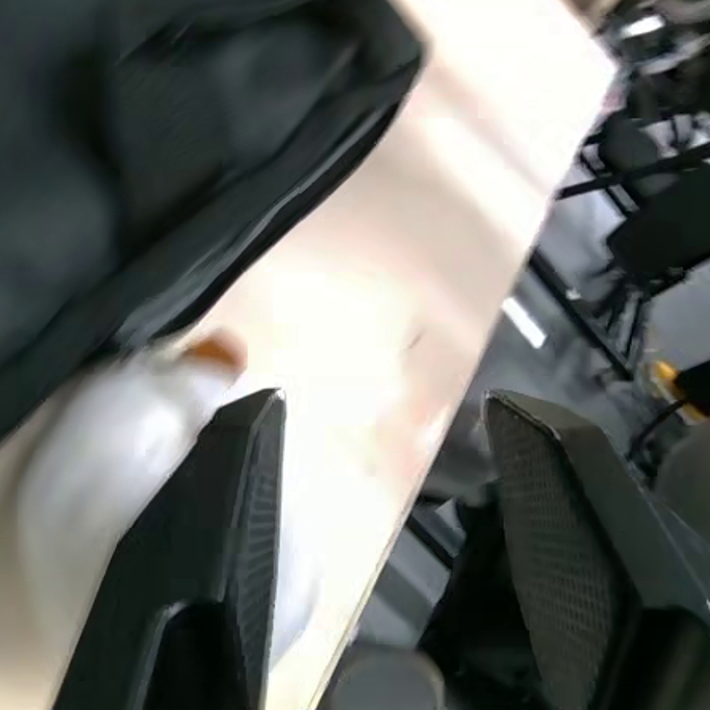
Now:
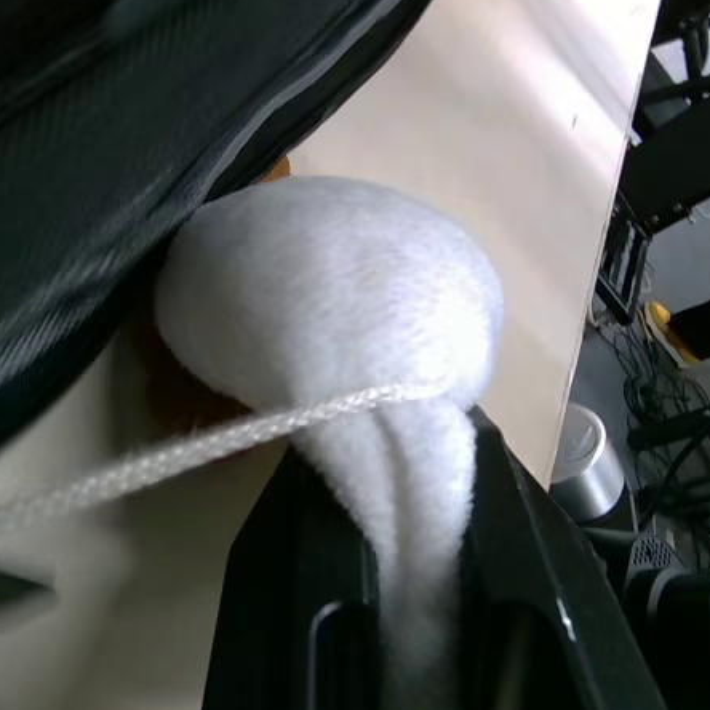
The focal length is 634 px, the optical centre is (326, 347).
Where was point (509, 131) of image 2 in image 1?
[432, 211]
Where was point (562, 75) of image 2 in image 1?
[484, 170]
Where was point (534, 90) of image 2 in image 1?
[458, 182]
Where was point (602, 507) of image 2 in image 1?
hidden
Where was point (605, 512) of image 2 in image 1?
hidden
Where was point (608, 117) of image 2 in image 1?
[523, 198]
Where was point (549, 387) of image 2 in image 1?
[437, 369]
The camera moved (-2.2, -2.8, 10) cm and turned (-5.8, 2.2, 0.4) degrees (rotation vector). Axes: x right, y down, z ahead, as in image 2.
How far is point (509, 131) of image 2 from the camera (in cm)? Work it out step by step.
Same point in image 1: (432, 211)
Lens distortion: small
With the camera's turn undone = (432, 211) rotated by (5.8, -2.2, -0.4) degrees = (408, 142)
Disparity in x = 408 - 509 = -101 px
Pixels from centre = 408 - 326 = 82 px
Depth = (focal length · move right - pixels from centre · move ahead) / disparity = (634 · (-2.2) - 82 · 10) / (-101) = (-1394.8 - 820) / (-101) = -2214.8 / (-101) = 21.9 cm
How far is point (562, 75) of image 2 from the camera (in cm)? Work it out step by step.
Same point in image 1: (484, 170)
Lens distortion: small
With the camera's turn undone = (484, 170) rotated by (5.8, -2.2, -0.4) degrees = (462, 99)
Disparity in x = 462 - 562 = -100 px
Pixels from centre = 462 - 326 = 136 px
Depth = (focal length · move right - pixels from centre · move ahead) / disparity = (634 · (-2.2) - 136 · 10) / (-100) = (-1394.8 - 1360) / (-100) = -2754.8 / (-100) = 27.5 cm
